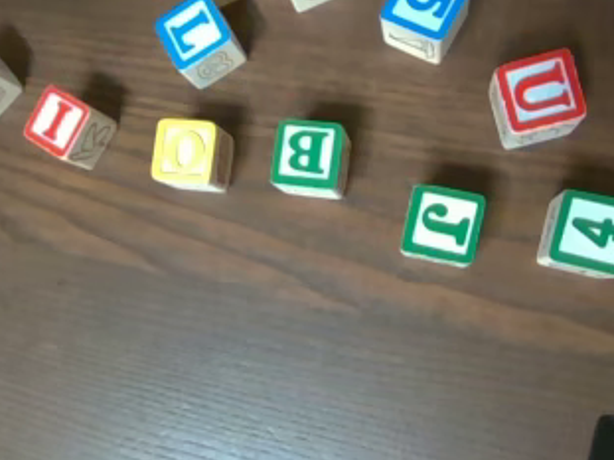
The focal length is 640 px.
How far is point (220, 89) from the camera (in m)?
0.333
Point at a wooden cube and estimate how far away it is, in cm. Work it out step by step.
Pixel: (70, 129)
Edge pixels: (33, 108), (103, 149)
Apparent span = √((103 - 33)² + (149 - 108)²) = 81 px
Actual span ≈ 4.0 cm
Depth = focal length × actual span / apparent span = 640 × 4.0 / 81 = 31.6 cm
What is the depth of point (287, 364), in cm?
31.5
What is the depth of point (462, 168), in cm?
29.7
